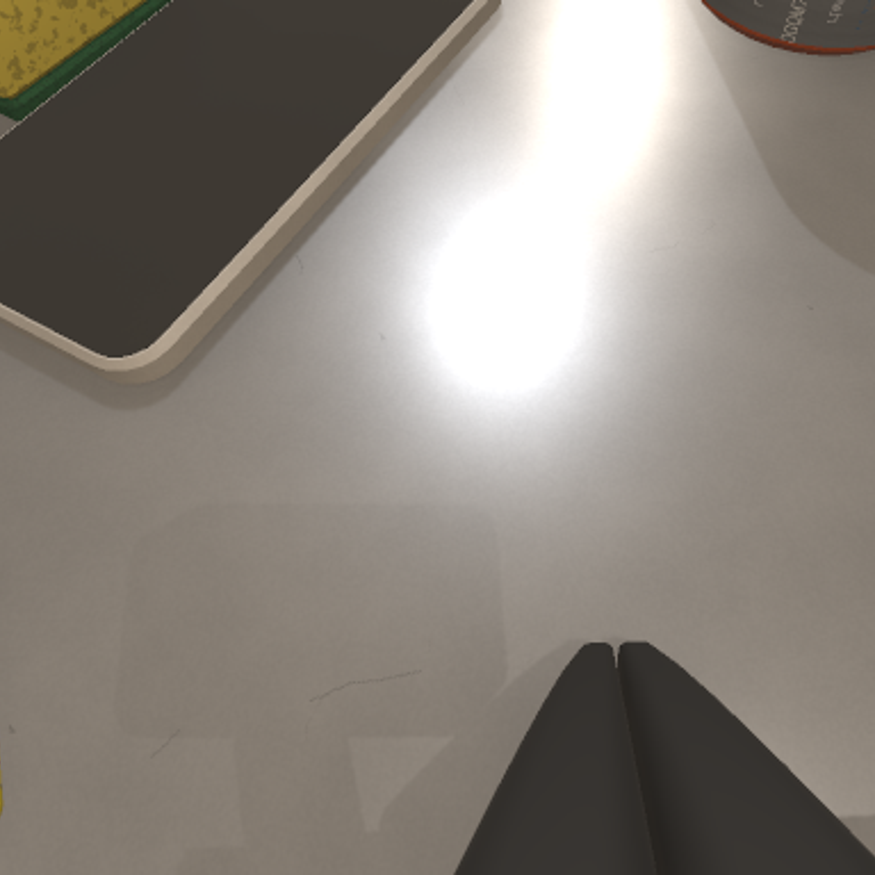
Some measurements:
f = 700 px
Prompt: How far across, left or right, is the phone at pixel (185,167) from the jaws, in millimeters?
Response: 89 mm to the left, roughly.

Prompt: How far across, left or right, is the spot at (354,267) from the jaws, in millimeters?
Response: 52 mm to the left, roughly.

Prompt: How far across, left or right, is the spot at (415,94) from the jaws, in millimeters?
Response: 42 mm to the left, roughly.

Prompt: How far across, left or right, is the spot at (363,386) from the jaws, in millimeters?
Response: 47 mm to the left, roughly.

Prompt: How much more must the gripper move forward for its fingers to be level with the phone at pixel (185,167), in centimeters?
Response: 7.4 cm in the pointing direction.

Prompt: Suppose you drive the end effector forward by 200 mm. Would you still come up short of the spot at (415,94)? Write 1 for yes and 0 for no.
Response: 0

